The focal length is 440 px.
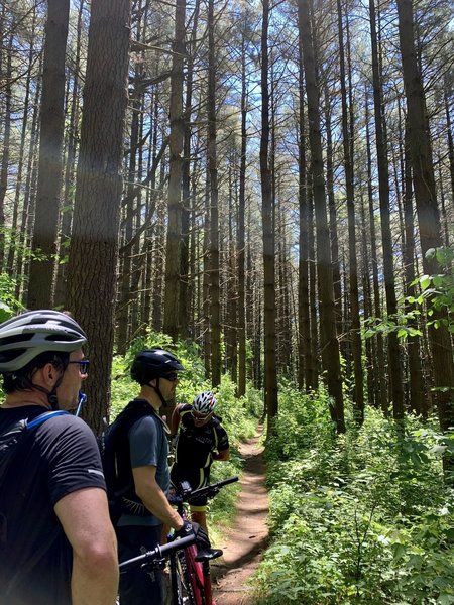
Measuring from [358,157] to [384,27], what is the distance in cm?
763

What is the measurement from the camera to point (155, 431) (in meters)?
2.43

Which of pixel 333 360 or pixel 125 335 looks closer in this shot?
pixel 333 360

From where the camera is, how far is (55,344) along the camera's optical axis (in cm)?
153

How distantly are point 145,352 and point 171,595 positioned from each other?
1686 millimetres

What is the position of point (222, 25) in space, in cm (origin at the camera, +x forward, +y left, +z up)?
(1392, 15, 885)

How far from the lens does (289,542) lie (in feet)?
16.5

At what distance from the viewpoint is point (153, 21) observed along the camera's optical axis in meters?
13.1

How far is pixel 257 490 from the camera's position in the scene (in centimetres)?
888

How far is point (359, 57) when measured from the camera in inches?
598

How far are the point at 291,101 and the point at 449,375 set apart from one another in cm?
1478

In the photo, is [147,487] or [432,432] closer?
[147,487]

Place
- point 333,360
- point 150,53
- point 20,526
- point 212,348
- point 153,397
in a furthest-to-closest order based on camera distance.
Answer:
point 212,348, point 150,53, point 333,360, point 153,397, point 20,526

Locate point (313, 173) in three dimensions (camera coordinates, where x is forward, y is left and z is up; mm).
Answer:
(9742, -1928, 2875)

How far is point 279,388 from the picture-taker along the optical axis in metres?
22.4

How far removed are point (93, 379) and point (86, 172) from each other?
1.89 metres

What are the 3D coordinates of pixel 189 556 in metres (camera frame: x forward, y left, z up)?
(3.23, 0.28, -1.88)

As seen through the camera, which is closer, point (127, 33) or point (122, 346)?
point (127, 33)

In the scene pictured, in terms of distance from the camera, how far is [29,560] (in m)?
1.21

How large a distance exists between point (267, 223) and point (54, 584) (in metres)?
12.3

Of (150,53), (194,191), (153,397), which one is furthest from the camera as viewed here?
(194,191)

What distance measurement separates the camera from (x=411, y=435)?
3861mm

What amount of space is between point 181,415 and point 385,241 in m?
9.57
